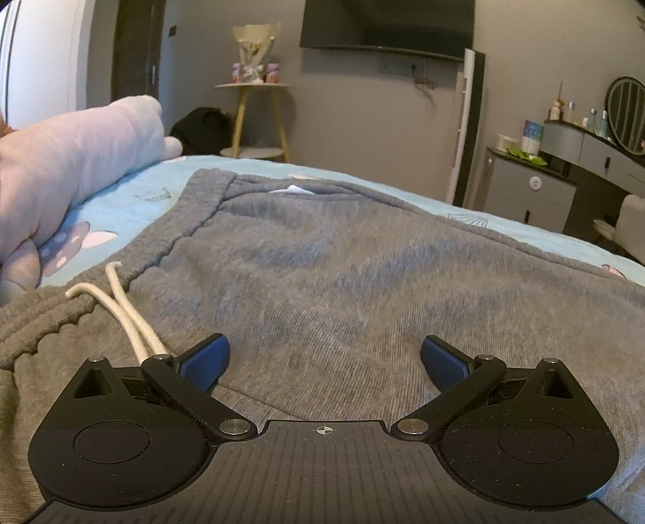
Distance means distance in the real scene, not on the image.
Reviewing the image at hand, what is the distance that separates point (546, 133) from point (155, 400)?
161.1cm

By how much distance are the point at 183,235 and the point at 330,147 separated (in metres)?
1.62

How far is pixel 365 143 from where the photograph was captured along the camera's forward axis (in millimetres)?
1601

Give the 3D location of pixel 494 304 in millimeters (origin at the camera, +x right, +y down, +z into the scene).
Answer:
(99, 20, 161)

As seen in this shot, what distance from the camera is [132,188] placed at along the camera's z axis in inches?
14.04

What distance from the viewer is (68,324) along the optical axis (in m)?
0.12

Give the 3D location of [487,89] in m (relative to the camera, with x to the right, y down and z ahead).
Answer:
(0.804, -0.907, 1.174)

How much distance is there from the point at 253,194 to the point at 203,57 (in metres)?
2.10

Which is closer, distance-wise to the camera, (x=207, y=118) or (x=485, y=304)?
(x=485, y=304)

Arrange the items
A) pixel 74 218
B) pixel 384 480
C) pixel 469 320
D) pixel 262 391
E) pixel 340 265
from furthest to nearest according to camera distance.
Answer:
pixel 74 218
pixel 340 265
pixel 469 320
pixel 262 391
pixel 384 480

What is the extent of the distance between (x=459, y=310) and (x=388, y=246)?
0.258 feet

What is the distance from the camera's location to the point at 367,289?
16.9 cm

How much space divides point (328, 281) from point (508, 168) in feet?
3.88

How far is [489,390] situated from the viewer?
0.250ft

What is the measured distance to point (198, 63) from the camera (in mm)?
1636

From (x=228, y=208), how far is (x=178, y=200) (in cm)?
5.6

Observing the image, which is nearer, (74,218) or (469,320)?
(469,320)

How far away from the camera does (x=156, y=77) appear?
1.75 meters

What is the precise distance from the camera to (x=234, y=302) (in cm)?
14.6

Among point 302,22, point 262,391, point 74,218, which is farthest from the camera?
point 302,22

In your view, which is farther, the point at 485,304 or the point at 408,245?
the point at 408,245

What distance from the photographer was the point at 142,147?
1.325ft

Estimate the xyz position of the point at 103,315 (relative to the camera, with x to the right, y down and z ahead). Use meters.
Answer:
(-0.122, 0.025, 0.132)
